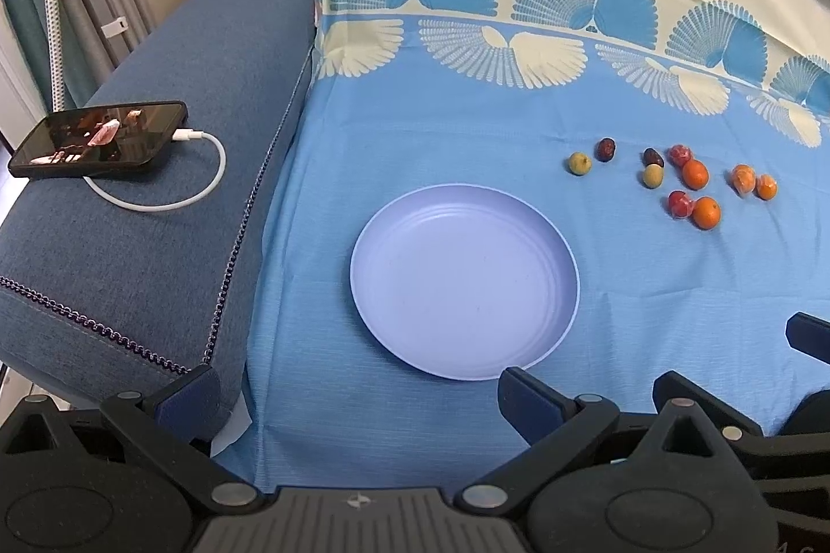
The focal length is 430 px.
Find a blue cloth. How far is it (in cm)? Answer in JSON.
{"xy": [433, 125], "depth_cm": 50.9}
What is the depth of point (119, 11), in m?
0.712
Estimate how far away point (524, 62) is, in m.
0.570
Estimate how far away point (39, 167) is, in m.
0.263
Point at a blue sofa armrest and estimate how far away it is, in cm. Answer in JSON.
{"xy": [146, 240], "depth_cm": 26.7}
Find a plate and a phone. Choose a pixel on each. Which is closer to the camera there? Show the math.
Plate: at (464, 280), depth ≈ 37.5 cm
Phone: at (100, 139), depth ≈ 27.7 cm
Depths: 27.7 < 37.5
Closer to the camera: phone
